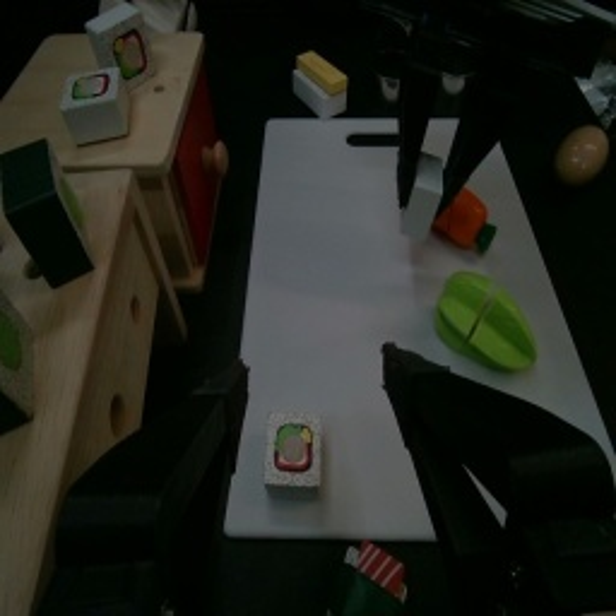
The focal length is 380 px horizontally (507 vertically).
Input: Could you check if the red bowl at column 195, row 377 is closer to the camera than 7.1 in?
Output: Red bowl not visible
Input: Along the viewing direction, how far away is the spot at column 227, row 232, in inches?
Output: 14.8
Input: From the camera, how far is the spot at column 294, row 504, in inches?
Output: 9.9
Input: Point to the white cutting board.
Output: column 338, row 265
